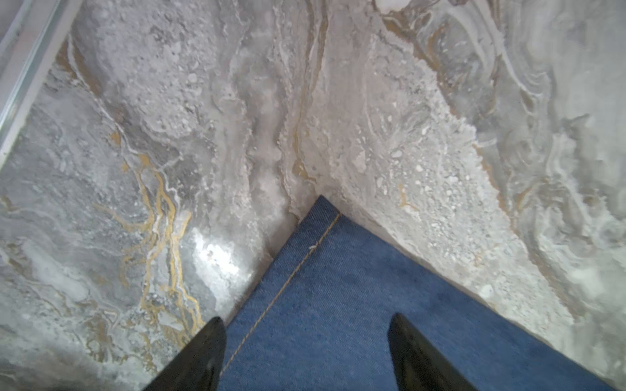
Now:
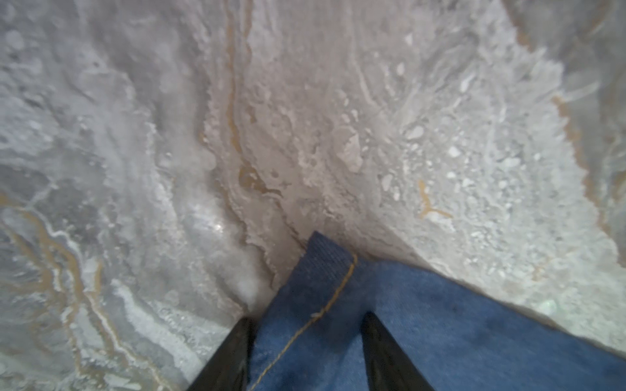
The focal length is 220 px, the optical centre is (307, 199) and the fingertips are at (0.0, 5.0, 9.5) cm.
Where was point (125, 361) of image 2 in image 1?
[179, 300]
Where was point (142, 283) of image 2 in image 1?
[213, 233]
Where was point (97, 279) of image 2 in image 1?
[184, 226]
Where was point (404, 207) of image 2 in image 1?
[389, 199]
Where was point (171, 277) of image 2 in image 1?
[233, 231]
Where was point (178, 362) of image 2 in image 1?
[218, 306]
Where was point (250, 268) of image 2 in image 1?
[288, 231]
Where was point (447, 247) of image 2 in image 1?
[417, 232]
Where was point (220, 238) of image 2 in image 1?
[272, 206]
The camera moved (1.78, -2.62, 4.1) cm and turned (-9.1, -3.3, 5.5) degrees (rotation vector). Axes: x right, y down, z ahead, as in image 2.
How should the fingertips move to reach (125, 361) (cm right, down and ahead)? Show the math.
In image 1: (179, 300)
Lens distortion: small
Without the rotation = (179, 300) rotated by (9.1, 3.3, -5.5) degrees = (210, 268)
Disparity in y = 268 − 361 = -93 px
Pixels from centre = 268 − 199 = 69 px
Depth = (focal length × move down − pixels from centre × move ahead) / disparity = (220 × (-2.62) − 69 × 4.1) / (-93) = (-576.4 − 282.9) / (-93) = -859.3 / (-93) = 9.2 cm
Right of the camera ≈ -7.7 cm
Down from the camera ≈ 6.4 cm
From the fingertips = (right, down, depth) − fingertips = (-7.7, 6.4, 9.2) − (0.0, 5.0, 9.5) = (-7.7, 1.4, -0.3) cm
Between the fingers? no
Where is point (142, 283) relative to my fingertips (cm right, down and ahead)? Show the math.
In image 1: (213, 233)
Lens distortion: small
Without the rotation = (213, 233) rotated by (9.1, 3.3, -5.5) degrees = (231, 205)
Disparity in x = 231 − 142 = 89 px
Pixels from centre = 231 − 307 = -76 px
Depth = (focal length × move right − pixels from centre × move ahead) / disparity = (220 × 1.78 − (-76) × 4.1) / 89 = (391.6 − (-311.6)) / 89 = 703.2 / 89 = 7.9 cm
Right of the camera ≈ -5.9 cm
Down from the camera ≈ 2.8 cm
From the fingertips = (right, down, depth) − fingertips = (-5.9, 2.8, 7.9) − (0.0, 5.0, 9.5) = (-5.9, -2.2, -1.6) cm
Between the fingers? no
